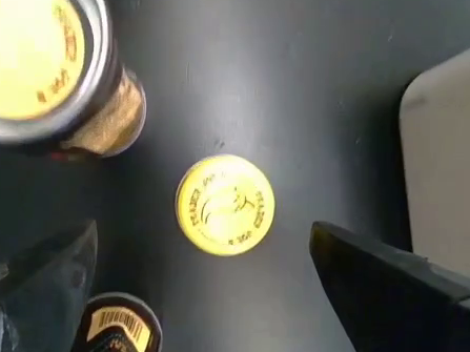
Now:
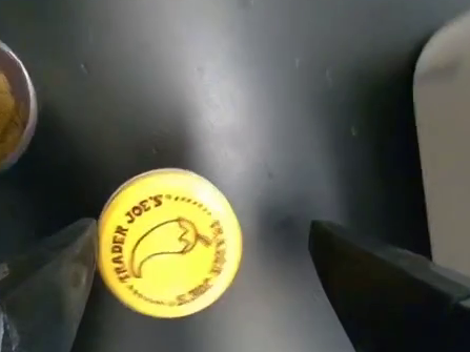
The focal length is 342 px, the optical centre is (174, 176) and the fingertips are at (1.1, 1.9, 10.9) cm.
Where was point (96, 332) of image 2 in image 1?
[166, 265]
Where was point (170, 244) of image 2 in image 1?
[227, 204]
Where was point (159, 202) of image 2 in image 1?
[221, 176]
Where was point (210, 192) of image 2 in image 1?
[255, 172]
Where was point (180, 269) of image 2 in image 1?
[232, 221]
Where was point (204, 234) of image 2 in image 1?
[250, 200]
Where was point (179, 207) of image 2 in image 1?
[234, 180]
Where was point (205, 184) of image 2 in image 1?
[251, 166]
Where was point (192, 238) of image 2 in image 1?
[242, 202]
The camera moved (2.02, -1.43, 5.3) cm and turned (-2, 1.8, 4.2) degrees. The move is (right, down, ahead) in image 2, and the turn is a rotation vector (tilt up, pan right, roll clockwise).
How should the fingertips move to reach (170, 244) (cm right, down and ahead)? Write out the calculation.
Same point in image 1: (227, 204)
Lens distortion: small
Corrected for the turn = (227, 204) rotated by (2, -1.8, -4.2) degrees = (217, 188)
Shift in y = 188 - 244 = -56 px
Pixels from centre = 188 - 176 = 12 px
Depth = (focal length * move down - pixels from centre * move ahead) / shift = (342 * (-1.43) - 12 * 5.3) / (-56) = (-489.06 - 63.6) / (-56) = -552.66 / (-56) = 9.9 cm
Right of the camera = (x - centre x) * depth / focal length = (170 - 174) * 9.9 / 342 = -0.1 cm
Down from the camera = (y - centre y) * depth / focal length = (244 - 176) * 9.9 / 342 = 2.0 cm
Offset = (right, down, depth) - fingertips = (-0.1, 2.0, 9.9) - (1.1, 1.9, 10.9) = (-1.2, 0.1, -1.0) cm
Would closing now pinch that exact spot? yes
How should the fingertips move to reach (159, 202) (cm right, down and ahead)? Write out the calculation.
Same point in image 1: (221, 176)
Lens distortion: small
Corrected for the turn = (221, 176) rotated by (2, -1.8, -4.2) degrees = (210, 161)
Shift in x = 210 - 159 = 51 px
Pixels from centre = 210 - 174 = 36 px
Depth = (focal length * move right - pixels from centre * move ahead) / shift = (342 * 2.02 - 36 * 5.3) / 51 = (690.84 - 190.8) / 51 = 500.04 / 51 = 9.8 cm
Right of the camera = (x - centre x) * depth / focal length = (159 - 174) * 9.8 / 342 = -0.4 cm
Down from the camera = (y - centre y) * depth / focal length = (202 - 176) * 9.8 / 342 = 0.7 cm
Offset = (right, down, depth) - fingertips = (-0.4, 0.7, 9.8) - (1.1, 1.9, 10.9) = (-1.5, -1.2, -1.1) cm
Would closing now pinch that exact spot? maybe
